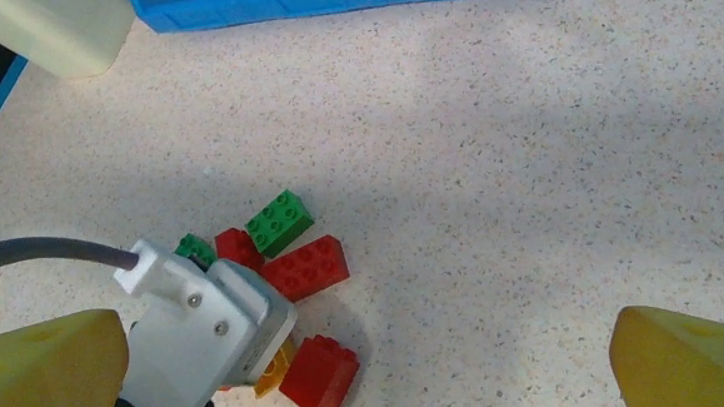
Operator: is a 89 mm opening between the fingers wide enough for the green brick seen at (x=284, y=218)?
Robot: yes
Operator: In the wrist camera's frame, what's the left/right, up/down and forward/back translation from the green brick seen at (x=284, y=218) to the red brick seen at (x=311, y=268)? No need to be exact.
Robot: right 25 mm / down 33 mm / back 30 mm
